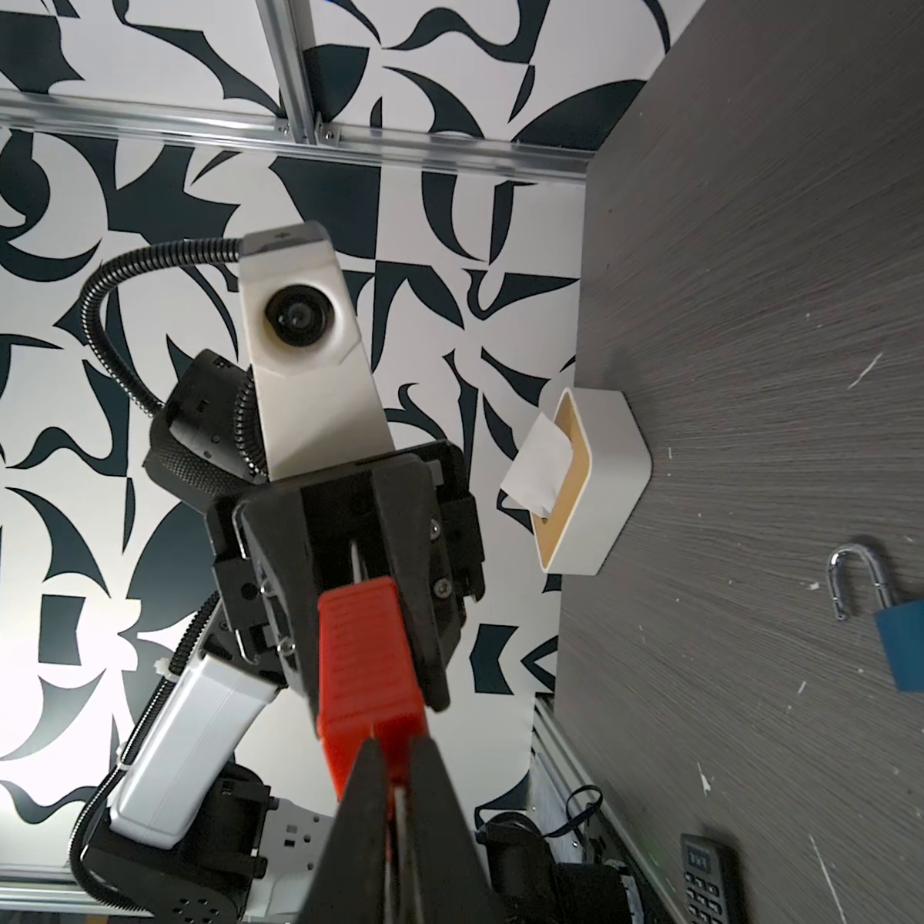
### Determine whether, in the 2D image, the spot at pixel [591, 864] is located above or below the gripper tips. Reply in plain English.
In the 2D image, the spot at pixel [591, 864] is below the gripper tips.

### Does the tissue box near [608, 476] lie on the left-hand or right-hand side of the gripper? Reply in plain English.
Measured against the claw, the tissue box near [608, 476] lies right.

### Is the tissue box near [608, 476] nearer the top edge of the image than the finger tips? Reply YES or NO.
YES.

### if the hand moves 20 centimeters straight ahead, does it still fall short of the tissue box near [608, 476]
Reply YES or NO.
YES

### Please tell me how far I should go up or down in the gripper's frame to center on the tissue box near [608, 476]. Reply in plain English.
The up/down offset of the tissue box near [608, 476] from the tool axis, in the gripper frame, is 14.1 centimeters down.

